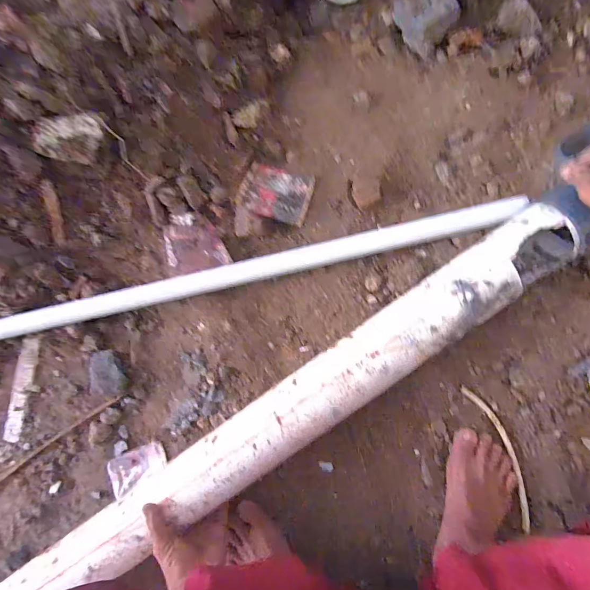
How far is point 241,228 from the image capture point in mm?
573

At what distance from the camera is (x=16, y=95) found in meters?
0.547

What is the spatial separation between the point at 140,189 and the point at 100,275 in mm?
163

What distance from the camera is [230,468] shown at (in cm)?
44.9

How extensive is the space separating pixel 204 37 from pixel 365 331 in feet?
1.766

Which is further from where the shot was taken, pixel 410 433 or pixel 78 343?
pixel 78 343

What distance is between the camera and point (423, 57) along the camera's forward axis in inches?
22.98

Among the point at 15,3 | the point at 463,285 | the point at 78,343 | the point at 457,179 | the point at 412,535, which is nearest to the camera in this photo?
the point at 463,285

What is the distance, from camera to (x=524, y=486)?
472mm

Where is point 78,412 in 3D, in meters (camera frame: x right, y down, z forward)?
(-0.364, 0.201, 0.607)

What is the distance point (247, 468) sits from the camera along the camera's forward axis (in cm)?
45.0

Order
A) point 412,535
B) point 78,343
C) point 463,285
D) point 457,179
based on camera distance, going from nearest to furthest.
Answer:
point 463,285 < point 412,535 < point 457,179 < point 78,343

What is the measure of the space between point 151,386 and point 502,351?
1.867ft

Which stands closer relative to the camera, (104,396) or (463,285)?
(463,285)

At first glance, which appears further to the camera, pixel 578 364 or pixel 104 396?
pixel 104 396

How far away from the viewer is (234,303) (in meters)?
0.577

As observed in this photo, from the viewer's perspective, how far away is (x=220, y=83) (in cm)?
60.2

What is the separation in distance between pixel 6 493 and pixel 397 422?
662mm

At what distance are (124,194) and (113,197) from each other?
0.063 feet

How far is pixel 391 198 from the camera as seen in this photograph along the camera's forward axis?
0.566m

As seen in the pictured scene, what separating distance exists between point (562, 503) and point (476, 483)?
13.1cm

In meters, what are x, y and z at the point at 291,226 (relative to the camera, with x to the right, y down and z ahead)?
(-0.003, -0.110, 0.570)

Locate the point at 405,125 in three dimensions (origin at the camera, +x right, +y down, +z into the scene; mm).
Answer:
(187, -281, 577)
